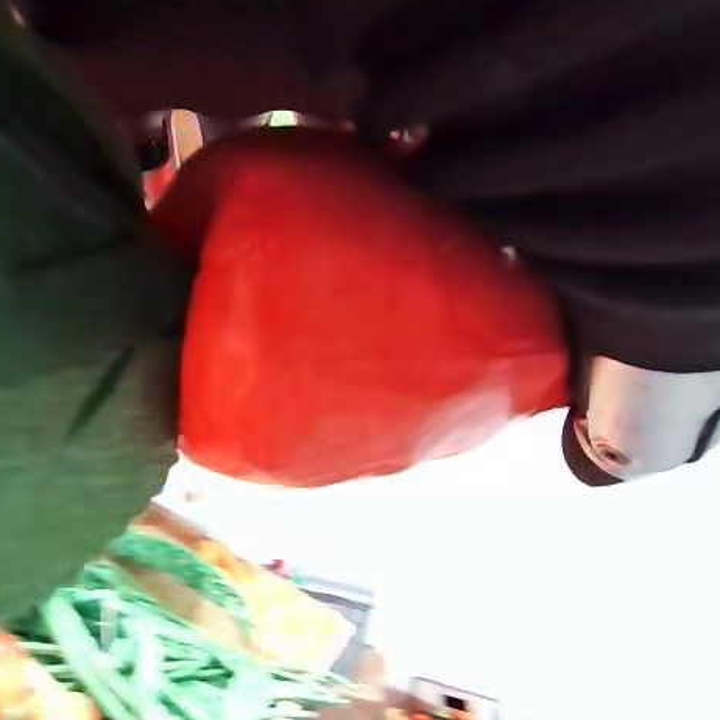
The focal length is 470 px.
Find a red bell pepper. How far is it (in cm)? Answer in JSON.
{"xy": [362, 314], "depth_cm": 7.5}
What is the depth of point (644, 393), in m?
0.080
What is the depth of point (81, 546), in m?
0.116
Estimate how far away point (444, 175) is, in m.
0.064
